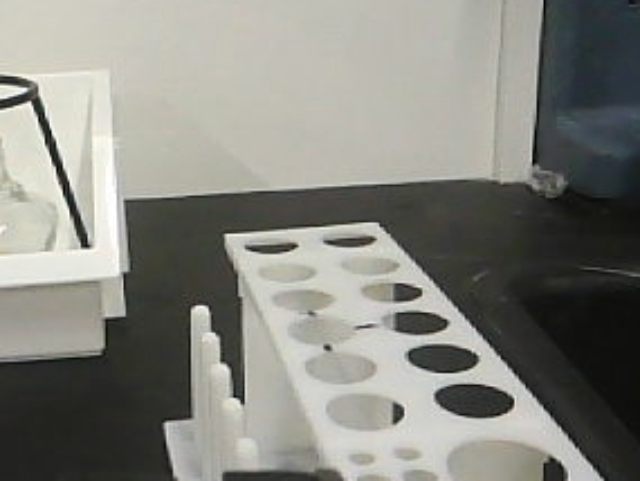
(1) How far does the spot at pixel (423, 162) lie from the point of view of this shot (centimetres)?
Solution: The depth is 87.0 centimetres.
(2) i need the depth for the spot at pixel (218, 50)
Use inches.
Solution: Close to 31.9 inches.
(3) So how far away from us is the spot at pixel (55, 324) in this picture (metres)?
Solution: That's 0.567 metres.
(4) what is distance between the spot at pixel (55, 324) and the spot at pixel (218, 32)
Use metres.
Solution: It's about 0.316 metres.
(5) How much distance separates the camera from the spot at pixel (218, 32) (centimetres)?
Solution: About 80.7 centimetres from the camera.
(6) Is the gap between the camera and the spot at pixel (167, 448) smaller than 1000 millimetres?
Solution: yes
